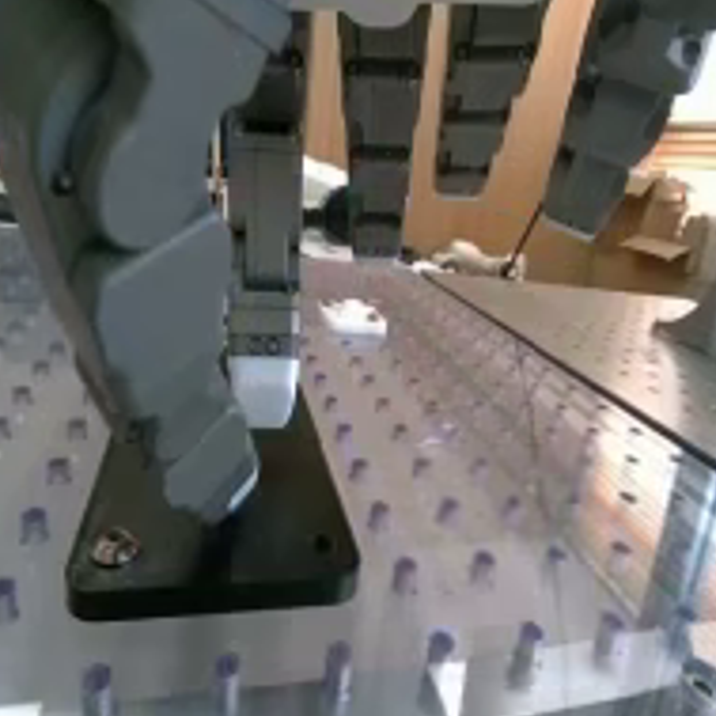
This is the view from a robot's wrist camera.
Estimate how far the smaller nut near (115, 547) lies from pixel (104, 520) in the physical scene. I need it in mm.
Looks like 10 mm.

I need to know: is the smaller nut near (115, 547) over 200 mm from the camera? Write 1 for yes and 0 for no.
0

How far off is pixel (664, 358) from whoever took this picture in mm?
Close to 395 mm.

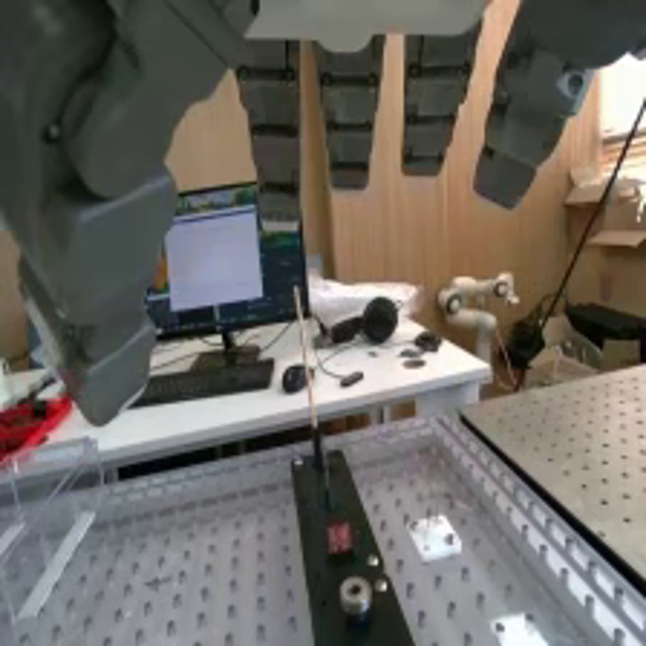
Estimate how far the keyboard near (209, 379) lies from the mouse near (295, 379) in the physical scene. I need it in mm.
Looks like 260 mm.

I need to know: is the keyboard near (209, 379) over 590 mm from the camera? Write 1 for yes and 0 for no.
1

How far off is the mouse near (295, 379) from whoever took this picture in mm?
Close to 929 mm.

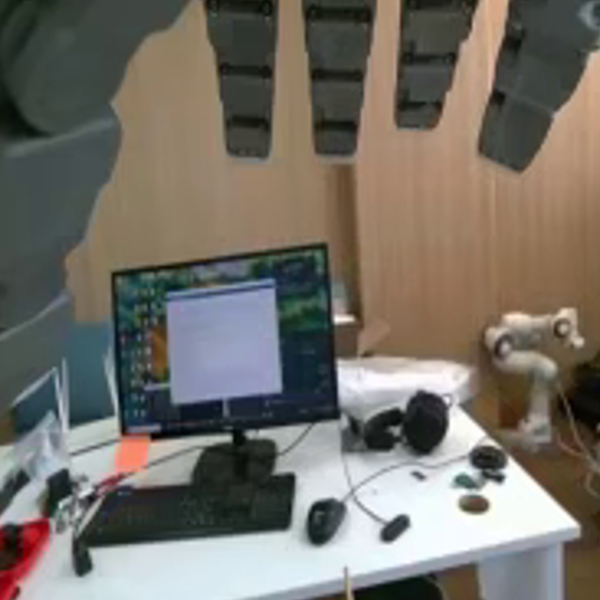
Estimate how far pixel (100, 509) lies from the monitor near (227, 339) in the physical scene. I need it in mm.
Looks like 395 mm.

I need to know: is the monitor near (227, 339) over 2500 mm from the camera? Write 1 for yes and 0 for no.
0

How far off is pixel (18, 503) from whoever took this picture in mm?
Close to 1092 mm.

